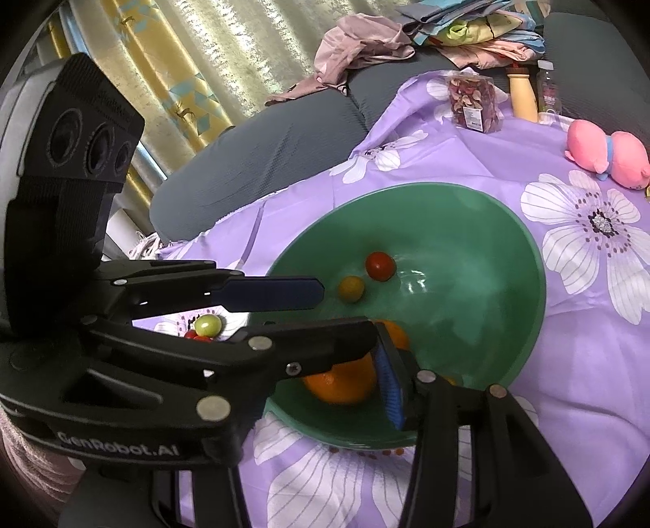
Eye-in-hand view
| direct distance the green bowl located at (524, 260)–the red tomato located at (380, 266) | 137 mm |
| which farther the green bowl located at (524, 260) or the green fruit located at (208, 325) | the green fruit |
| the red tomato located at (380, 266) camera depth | 233 mm |
